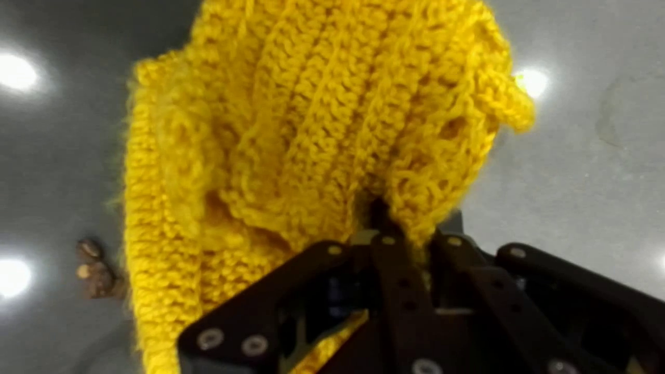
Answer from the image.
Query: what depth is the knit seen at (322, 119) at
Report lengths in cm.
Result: ~14.6 centimeters.
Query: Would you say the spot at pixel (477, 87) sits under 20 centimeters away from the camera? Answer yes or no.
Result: Yes.
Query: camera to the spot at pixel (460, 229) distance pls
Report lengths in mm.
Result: ~186 millimeters.
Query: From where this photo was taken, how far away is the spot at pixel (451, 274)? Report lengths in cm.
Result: ~11.6 centimeters.
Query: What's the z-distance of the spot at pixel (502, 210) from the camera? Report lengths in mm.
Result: ~192 millimeters.
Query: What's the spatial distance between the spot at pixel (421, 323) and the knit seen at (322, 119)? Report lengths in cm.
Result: ~8.8 centimeters.
